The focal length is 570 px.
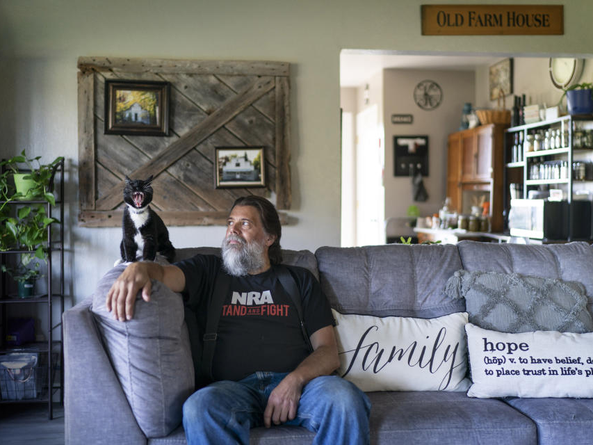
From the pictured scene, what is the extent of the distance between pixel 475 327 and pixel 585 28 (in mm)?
2498

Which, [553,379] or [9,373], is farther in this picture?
[9,373]

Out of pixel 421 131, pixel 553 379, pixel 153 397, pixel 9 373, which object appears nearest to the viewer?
pixel 153 397

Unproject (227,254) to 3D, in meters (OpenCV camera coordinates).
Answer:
(-0.26, 0.12, 2.20)

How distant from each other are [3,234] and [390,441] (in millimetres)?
2354

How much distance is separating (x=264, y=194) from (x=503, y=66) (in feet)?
14.2

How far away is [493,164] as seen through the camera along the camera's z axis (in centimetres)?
608

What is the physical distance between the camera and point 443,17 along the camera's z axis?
11.8ft

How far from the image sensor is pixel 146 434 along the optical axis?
1.78 m

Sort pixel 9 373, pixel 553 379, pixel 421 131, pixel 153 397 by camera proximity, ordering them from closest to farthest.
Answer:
1. pixel 153 397
2. pixel 553 379
3. pixel 9 373
4. pixel 421 131

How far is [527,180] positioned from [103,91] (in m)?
4.03

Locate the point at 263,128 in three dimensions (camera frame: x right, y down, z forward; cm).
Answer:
(-20, -58, 352)

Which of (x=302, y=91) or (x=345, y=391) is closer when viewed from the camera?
(x=345, y=391)

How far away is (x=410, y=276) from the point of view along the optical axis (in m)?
2.44

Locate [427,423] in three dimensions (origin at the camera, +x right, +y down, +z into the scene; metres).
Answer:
(0.43, 0.66, 1.87)

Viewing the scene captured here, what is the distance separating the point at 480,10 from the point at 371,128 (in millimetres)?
4319

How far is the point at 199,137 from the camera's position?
136 inches

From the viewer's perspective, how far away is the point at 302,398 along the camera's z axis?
1.86 meters

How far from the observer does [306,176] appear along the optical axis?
3.58m

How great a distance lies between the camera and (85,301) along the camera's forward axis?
2029 millimetres

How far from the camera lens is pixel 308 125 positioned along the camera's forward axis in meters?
3.57

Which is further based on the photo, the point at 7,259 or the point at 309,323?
the point at 7,259

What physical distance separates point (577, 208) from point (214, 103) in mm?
3083
